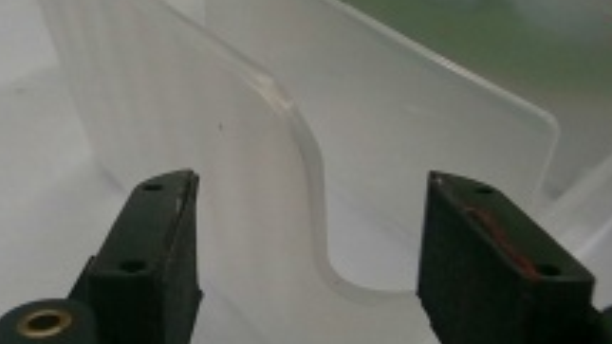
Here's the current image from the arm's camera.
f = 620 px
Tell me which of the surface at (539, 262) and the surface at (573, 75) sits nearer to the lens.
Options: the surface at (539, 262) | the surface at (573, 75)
the surface at (539, 262)
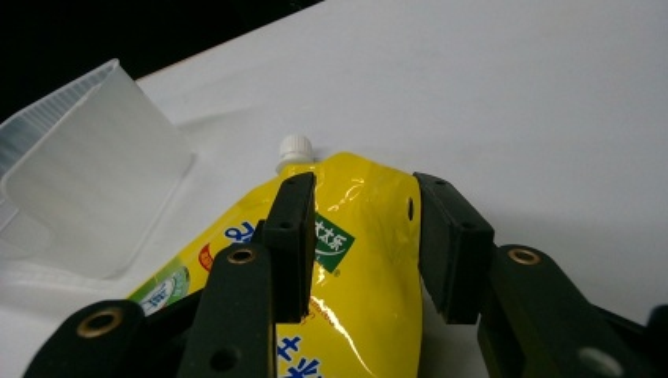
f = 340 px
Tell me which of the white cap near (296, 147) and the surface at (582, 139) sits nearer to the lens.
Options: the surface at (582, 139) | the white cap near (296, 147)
the surface at (582, 139)
